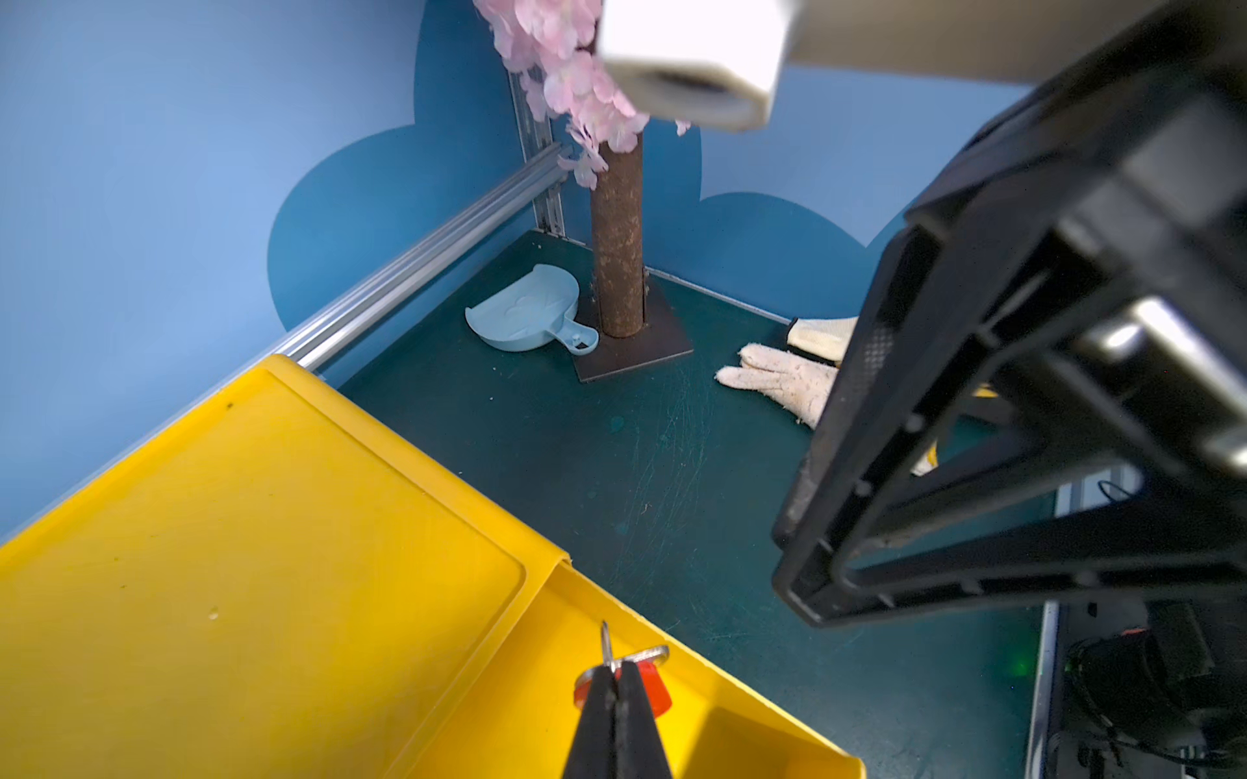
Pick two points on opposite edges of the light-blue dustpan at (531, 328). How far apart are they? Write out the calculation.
True span ≈ 11.3 cm
Edges: (499, 349), (578, 298)
Span in the image = √((578 - 499)² + (349 - 298)²) = 94 px
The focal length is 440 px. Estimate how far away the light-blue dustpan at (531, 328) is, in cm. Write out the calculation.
Depth = focal length × true span / span in the image = 440 × 11.3 / 94 = 52.9 cm
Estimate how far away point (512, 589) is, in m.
0.161
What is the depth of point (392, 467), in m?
0.191
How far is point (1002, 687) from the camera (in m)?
0.326
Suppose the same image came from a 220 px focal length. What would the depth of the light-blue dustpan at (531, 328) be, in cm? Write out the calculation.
Depth = focal length × true span / span in the image = 220 × 11.3 / 94 = 26.4 cm
